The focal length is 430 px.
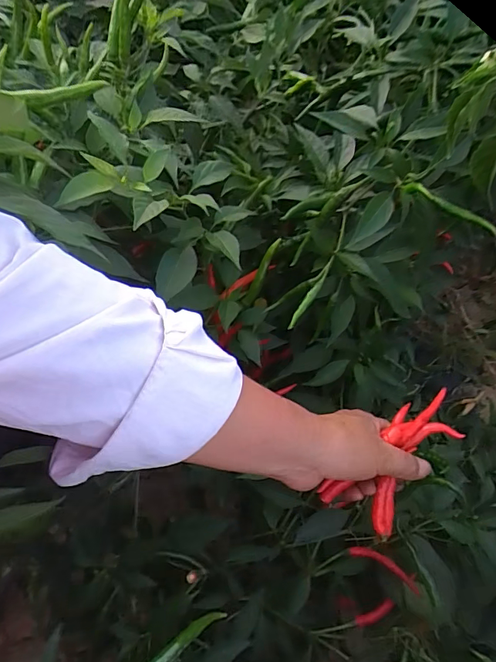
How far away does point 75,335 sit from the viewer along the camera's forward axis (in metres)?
0.21

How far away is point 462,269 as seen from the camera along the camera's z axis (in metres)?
0.80

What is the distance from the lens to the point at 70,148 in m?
0.35

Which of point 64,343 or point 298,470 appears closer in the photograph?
point 64,343

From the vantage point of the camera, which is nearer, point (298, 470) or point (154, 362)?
point (154, 362)

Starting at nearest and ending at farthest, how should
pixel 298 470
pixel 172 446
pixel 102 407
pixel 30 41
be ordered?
1. pixel 102 407
2. pixel 172 446
3. pixel 298 470
4. pixel 30 41

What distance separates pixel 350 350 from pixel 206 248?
0.633ft

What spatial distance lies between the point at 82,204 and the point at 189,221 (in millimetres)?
89

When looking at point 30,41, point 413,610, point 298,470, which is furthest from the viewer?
point 413,610

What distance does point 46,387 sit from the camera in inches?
8.46

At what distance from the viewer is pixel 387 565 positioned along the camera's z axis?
0.46 m

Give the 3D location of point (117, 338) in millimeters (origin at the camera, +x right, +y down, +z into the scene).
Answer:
(-67, 4, 222)

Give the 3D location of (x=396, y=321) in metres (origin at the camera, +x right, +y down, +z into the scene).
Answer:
(0.191, -0.012, 0.560)

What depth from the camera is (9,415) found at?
224 mm

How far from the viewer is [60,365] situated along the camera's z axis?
210 millimetres

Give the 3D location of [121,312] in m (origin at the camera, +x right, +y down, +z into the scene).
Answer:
(-0.067, -0.009, 0.227)

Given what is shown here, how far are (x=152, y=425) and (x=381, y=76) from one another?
13.13 inches

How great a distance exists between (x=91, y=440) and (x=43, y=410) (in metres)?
0.03

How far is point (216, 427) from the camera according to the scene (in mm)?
256

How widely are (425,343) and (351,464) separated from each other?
0.50 m

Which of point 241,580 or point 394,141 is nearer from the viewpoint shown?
point 394,141

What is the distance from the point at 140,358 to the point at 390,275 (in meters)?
0.28

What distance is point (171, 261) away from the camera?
34.7 centimetres
